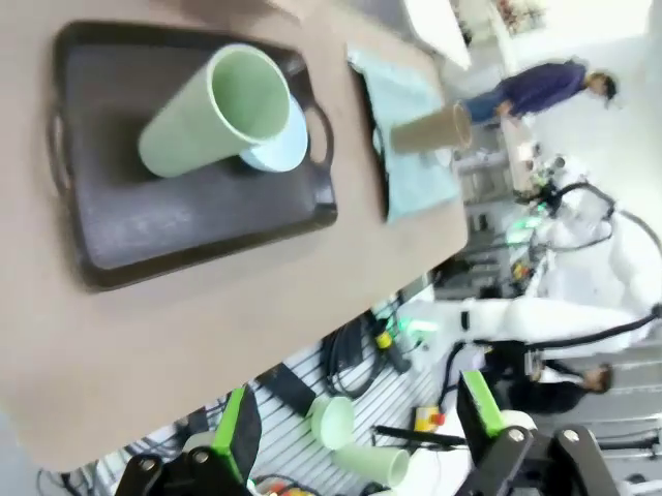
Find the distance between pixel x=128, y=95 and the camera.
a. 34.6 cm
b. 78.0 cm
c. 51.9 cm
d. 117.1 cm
a
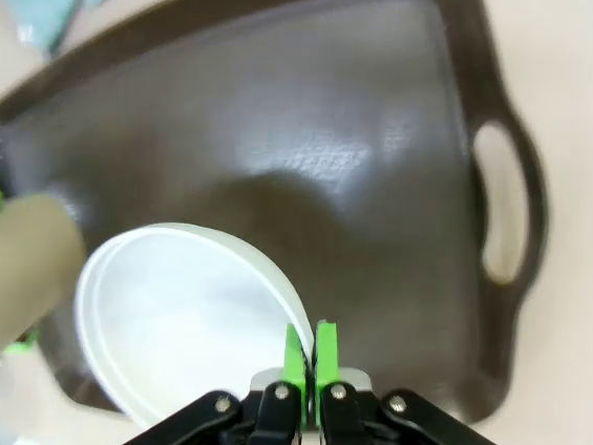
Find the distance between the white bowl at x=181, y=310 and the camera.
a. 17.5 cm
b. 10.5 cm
a
